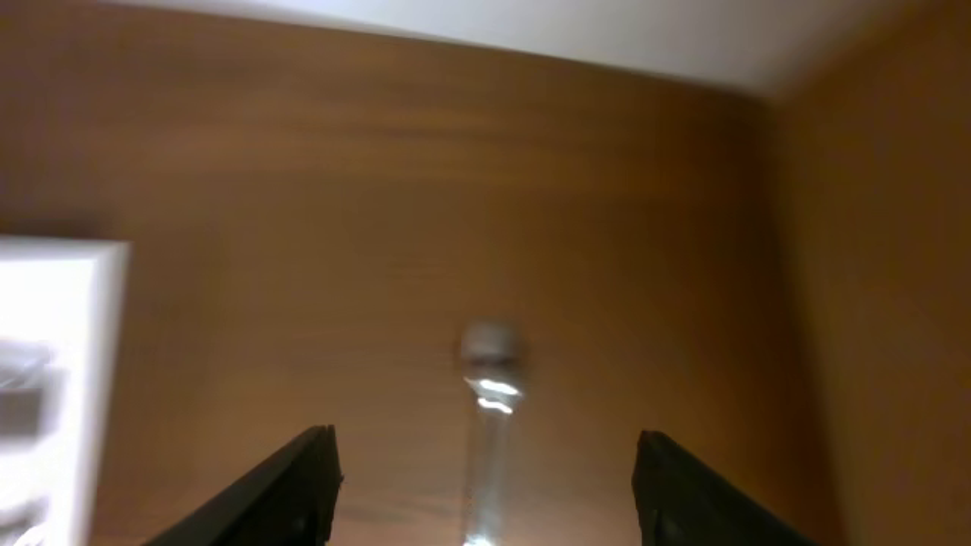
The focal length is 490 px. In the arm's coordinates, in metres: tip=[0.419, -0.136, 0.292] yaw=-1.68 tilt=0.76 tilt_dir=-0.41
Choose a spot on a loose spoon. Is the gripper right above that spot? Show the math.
Loose spoon: pixel (489, 410)
Going straight down, the gripper lands at: (376, 427)
Error right in the image ≈ 0.089 m
Error up in the image ≈ 0.014 m
Image right, in the arm's axes = (cos(yaw), sin(yaw)) = (cos(-1.68), sin(-1.68)) = (-0.109, -0.994)
Image up, in the arm's axes = (-sin(yaw), cos(yaw)) = (0.994, -0.109)
Move = error right × image right + error up × image up = 0.089 × (-0.109, -0.994) + 0.014 × (0.994, -0.109) = (0.004, -0.090) m
Target = tip + move = (0.419, -0.136) + (0.004, -0.090) = (0.423, -0.226) m
Length of the move = √(0.004² + (-0.090)²) = 0.090 m
Lined up (within 0.02 m)? 0.090 ≥ 0.02, so no
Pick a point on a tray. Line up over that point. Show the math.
Tray: pixel (61, 349)
Going straight down, the gripper lands at: (376, 427)
Error right in the image ≈ -0.192 m
Error up in the image ≈ 0.044 m
Image right, in the arm's axes = (cos(yaw), sin(yaw)) = (cos(-1.68), sin(-1.68)) = (-0.109, -0.994)
Image up, in the arm's axes = (-sin(yaw), cos(yaw)) = (0.994, -0.109)
Move = error right × image right + error up × image up = -0.192 × (-0.109, -0.994) + 0.044 × (0.994, -0.109) = (0.065, 0.186) m
Target = tip + move = (0.419, -0.136) + (0.065, 0.186) = (0.484, 0.050) m
Length of the move = √(0.065² + 0.186²) = 0.197 m
Lined up before the move (within 0.02 m)? 0.197 ≥ 0.02, so no
